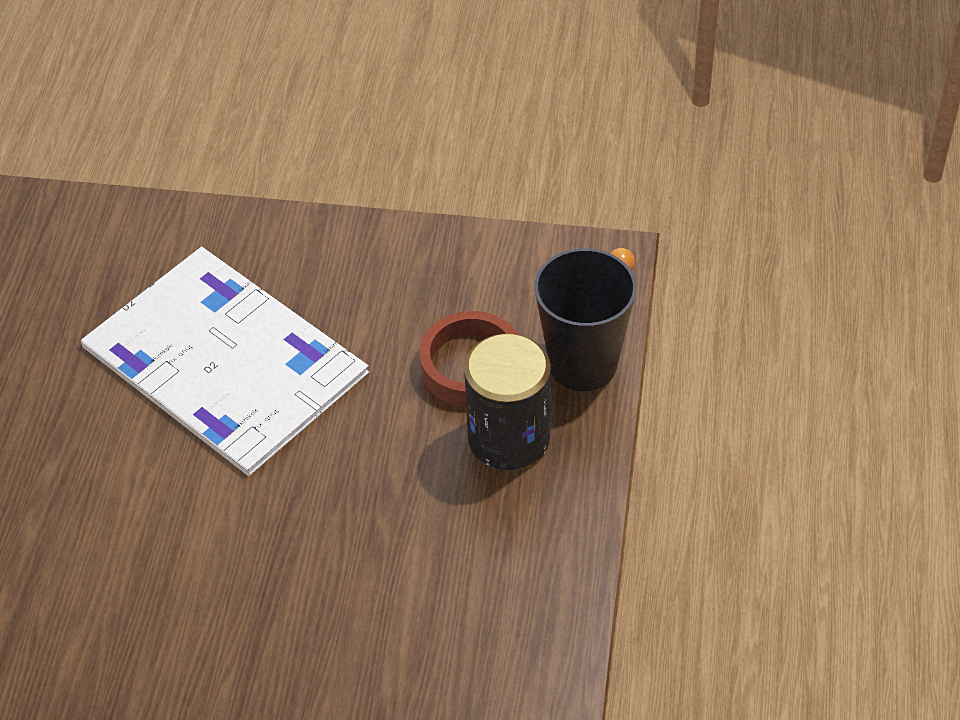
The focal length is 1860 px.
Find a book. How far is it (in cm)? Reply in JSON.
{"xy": [225, 359], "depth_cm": 173.4}
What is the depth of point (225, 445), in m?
1.673
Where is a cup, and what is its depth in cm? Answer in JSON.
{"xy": [584, 299], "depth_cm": 171.3}
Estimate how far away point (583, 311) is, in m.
1.723
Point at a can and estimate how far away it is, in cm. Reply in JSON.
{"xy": [508, 401], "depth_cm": 157.6}
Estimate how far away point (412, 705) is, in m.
1.518
